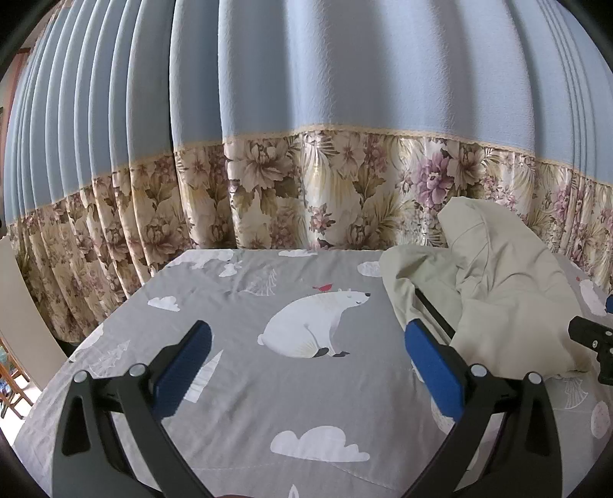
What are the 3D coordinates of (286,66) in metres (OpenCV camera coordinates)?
(-0.046, -0.400, 0.391)

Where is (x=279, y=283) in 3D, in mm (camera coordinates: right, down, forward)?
(-46, 51, 380)

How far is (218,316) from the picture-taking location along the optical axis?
0.307m

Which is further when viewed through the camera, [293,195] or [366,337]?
[293,195]

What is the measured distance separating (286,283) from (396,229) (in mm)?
331

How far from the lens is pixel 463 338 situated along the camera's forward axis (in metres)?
0.173

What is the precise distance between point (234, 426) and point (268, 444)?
0.036 metres

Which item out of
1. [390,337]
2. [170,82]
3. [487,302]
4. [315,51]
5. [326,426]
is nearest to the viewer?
[326,426]

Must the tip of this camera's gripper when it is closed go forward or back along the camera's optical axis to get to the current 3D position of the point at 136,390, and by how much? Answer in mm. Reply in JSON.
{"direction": "back", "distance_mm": 78}

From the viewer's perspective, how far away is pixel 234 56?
34.8 centimetres

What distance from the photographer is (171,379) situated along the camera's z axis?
6.7cm

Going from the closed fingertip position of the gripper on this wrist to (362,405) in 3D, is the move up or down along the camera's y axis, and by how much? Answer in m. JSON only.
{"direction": "down", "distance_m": 0.106}

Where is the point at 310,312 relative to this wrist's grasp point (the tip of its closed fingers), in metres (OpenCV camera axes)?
(0.004, 0.047, 0.177)

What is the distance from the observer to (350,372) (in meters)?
0.215

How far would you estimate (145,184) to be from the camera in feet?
1.583

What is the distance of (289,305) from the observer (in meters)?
0.325

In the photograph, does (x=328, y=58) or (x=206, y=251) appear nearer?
(x=328, y=58)

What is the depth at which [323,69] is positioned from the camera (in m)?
0.341

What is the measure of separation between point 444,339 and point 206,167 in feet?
1.890

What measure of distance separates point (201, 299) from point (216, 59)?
529 millimetres

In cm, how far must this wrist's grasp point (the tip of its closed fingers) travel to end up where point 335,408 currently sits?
12.1

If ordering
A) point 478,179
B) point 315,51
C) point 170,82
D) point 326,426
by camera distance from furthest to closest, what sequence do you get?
point 478,179 > point 170,82 > point 315,51 > point 326,426

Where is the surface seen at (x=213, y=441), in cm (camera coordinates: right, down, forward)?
(-8.2, 16.6, 14.3)

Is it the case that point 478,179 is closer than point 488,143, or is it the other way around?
point 488,143

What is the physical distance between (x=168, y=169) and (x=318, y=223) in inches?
16.67

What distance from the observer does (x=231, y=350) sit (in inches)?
9.81

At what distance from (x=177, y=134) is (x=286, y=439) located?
575 millimetres
